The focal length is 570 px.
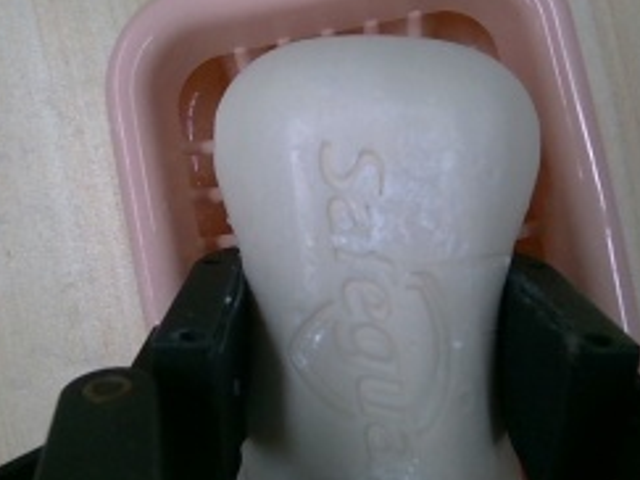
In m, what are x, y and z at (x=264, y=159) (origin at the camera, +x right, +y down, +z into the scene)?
(-0.007, -0.010, 0.075)

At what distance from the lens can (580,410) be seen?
0.223 feet

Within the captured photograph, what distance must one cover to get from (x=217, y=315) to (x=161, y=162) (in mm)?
38

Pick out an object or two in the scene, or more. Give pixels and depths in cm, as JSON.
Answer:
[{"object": "white soap bar", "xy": [380, 259], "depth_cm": 7.2}]

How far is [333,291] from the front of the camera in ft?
0.24

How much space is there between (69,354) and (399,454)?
0.298 ft

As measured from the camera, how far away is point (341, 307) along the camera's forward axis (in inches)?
2.83

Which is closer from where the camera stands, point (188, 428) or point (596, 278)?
point (188, 428)

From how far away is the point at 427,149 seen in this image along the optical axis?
0.07m

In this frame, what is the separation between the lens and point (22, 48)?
0.13 meters

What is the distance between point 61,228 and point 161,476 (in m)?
0.09

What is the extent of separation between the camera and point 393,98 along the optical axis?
2.89 inches

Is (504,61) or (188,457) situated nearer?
(188,457)

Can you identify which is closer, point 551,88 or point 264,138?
point 264,138

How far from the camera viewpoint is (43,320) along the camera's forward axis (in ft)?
0.43

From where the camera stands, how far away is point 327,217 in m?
0.07

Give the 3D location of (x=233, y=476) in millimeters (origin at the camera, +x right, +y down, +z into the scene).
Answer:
(-12, 32, 76)
